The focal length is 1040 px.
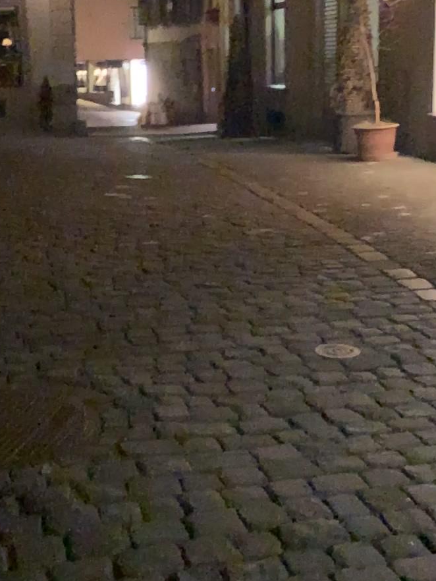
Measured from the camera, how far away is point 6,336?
4.51m

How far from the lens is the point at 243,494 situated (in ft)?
10.1

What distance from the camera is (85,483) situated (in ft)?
10.3

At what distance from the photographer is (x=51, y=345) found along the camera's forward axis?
438 cm

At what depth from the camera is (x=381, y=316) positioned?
479 centimetres

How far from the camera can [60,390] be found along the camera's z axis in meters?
3.88

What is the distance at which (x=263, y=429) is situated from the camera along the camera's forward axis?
3.54 m
